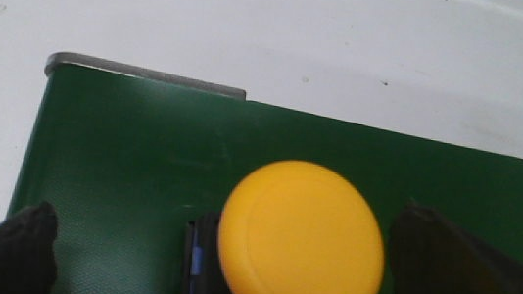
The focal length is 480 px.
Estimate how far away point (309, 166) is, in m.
0.112
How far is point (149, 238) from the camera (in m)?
0.170
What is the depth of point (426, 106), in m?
0.307
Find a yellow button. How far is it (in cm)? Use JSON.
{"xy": [302, 250], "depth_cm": 10.1}
